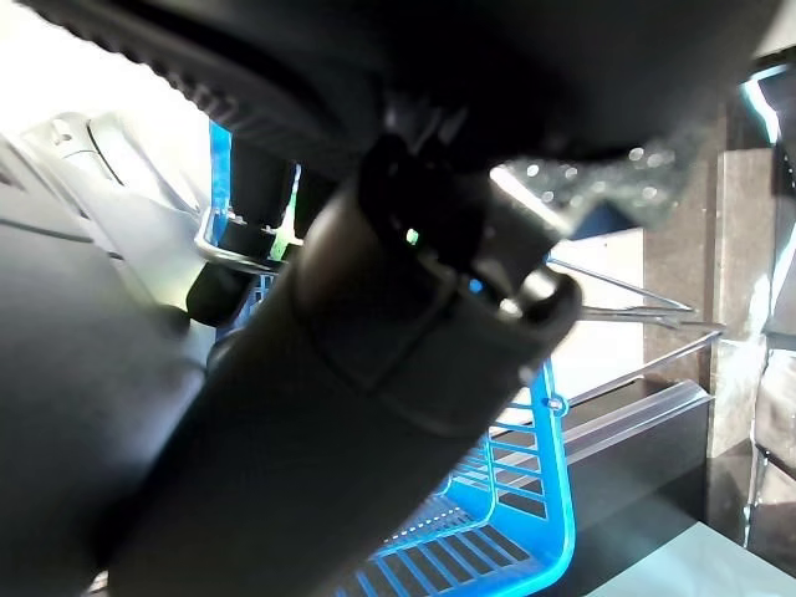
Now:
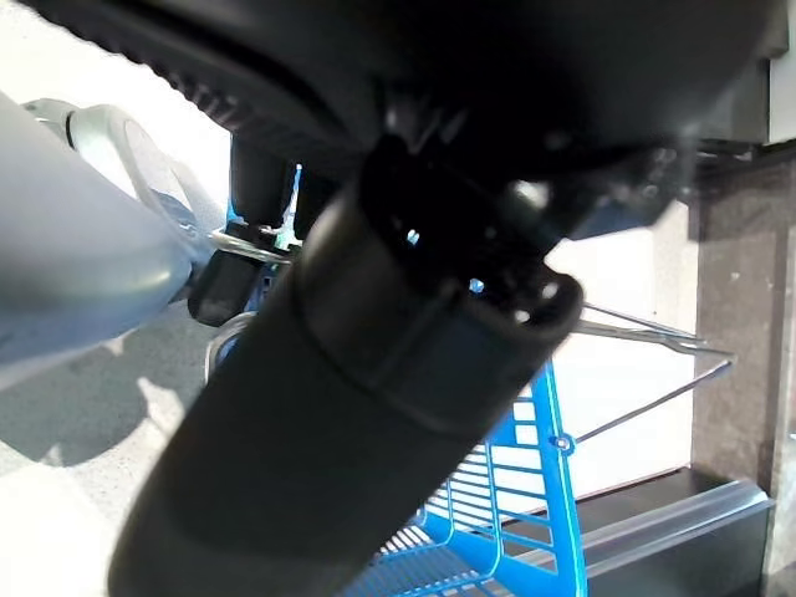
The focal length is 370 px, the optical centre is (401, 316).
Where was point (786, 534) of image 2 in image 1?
[725, 423]
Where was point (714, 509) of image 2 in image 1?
[663, 406]
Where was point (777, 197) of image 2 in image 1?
[711, 127]
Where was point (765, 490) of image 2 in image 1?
[705, 388]
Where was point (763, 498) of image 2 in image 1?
[703, 394]
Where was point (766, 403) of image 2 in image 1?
[704, 314]
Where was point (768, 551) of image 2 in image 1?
[710, 438]
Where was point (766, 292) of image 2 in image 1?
[701, 217]
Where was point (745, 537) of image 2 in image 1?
[690, 427]
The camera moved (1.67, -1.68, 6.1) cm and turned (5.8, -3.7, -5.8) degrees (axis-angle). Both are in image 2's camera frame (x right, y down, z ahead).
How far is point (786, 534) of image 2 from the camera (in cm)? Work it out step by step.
In image 1: (725, 423)
Lens distortion: too large to triangulate
Estimated depth ≈ 57.9 cm
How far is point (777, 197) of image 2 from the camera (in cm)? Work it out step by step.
In image 1: (711, 127)
Lens distortion: too large to triangulate
Estimated depth ≈ 53.3 cm
